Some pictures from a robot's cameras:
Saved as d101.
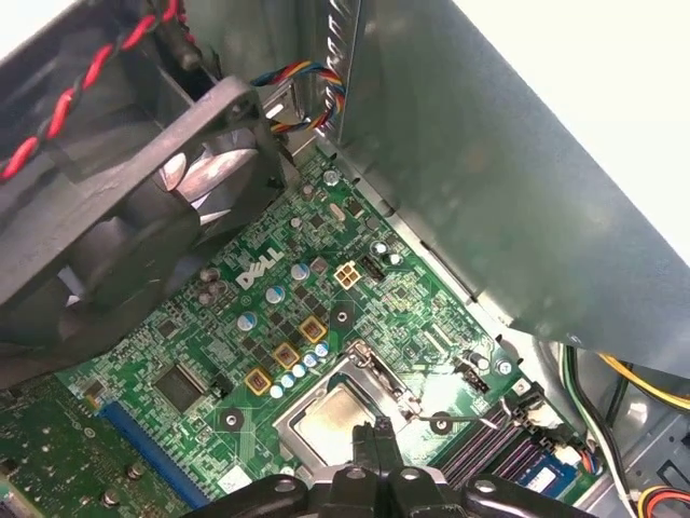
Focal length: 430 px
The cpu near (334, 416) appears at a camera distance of 0.210 metres.
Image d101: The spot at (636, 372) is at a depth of 0.238 metres.
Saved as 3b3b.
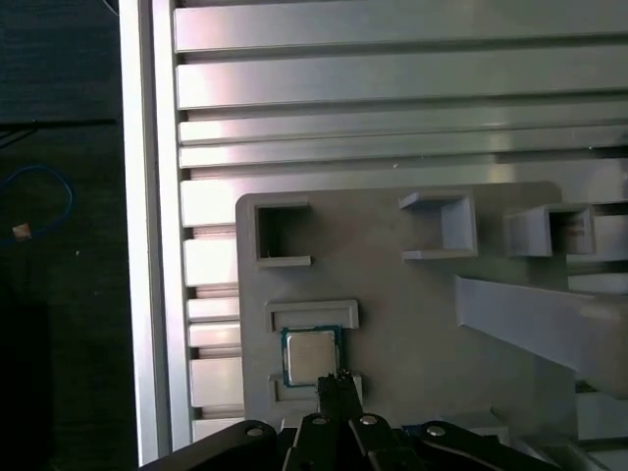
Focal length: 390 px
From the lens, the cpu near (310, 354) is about 0.237 metres away.
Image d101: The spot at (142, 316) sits 0.160 metres from the camera.
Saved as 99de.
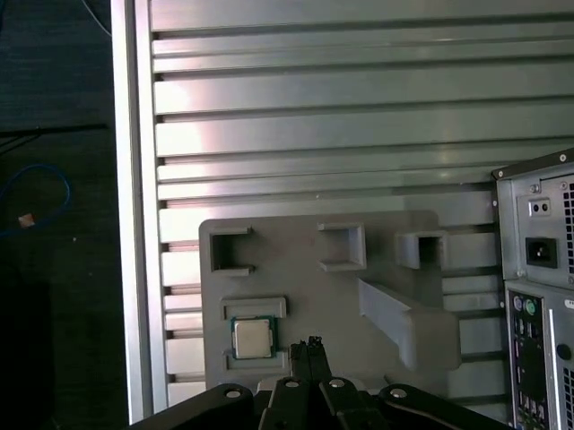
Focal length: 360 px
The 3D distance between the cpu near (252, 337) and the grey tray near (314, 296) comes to 0.065 metres.
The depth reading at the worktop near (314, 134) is 0.332 metres.
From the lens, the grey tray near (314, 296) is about 0.320 metres away.
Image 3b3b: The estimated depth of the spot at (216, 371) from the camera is 0.257 metres.
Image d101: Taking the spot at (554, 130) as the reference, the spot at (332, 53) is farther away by 0.056 metres.
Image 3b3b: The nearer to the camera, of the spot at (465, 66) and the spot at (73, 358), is the spot at (465, 66).
